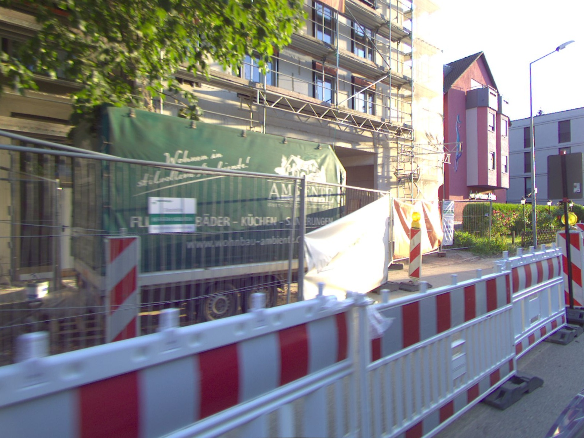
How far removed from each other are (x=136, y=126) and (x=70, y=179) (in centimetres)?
152

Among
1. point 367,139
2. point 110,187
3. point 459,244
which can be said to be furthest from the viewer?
point 367,139

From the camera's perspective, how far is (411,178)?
613 inches

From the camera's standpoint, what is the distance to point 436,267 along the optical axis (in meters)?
10.3

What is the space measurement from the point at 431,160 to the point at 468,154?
1239cm

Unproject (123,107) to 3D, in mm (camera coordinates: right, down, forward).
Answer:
(-1846, -1177, 3985)

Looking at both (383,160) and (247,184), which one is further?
(383,160)

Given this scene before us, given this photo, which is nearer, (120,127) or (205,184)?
(120,127)

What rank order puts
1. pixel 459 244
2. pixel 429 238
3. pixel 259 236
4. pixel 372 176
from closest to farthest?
pixel 259 236 < pixel 429 238 < pixel 459 244 < pixel 372 176

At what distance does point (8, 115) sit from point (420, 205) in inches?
453

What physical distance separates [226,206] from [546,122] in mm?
48385

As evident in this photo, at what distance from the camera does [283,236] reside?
17.7ft

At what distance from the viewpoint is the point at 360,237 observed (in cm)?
598

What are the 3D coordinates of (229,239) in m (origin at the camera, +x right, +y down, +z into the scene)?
(-0.81, 0.25, 4.70)

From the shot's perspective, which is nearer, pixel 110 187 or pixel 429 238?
pixel 110 187

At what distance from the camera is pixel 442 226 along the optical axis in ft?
41.7

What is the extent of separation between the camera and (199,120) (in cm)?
480

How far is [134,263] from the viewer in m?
4.01

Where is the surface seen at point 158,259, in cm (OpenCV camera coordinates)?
(-151, 44, 415)

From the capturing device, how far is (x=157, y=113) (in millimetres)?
4217

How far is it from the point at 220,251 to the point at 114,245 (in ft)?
4.89

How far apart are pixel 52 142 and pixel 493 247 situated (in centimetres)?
1474

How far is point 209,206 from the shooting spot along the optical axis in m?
3.91
